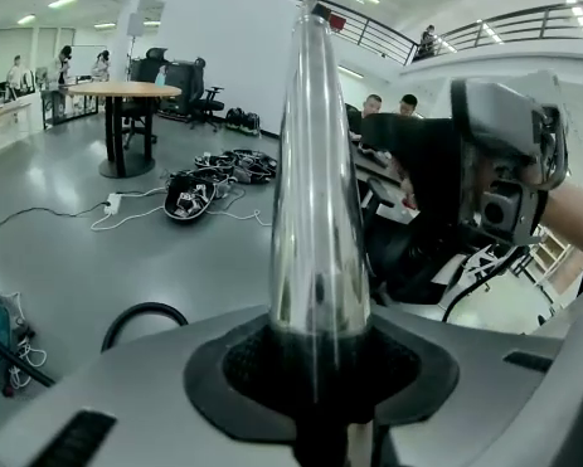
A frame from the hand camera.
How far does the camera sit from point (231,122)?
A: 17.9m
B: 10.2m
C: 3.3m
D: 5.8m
C
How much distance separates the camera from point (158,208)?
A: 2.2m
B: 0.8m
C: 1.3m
C
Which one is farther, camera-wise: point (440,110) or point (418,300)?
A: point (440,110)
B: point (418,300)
A
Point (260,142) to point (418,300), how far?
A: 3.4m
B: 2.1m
A
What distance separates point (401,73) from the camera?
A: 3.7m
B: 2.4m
A
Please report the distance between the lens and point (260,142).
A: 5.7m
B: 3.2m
B
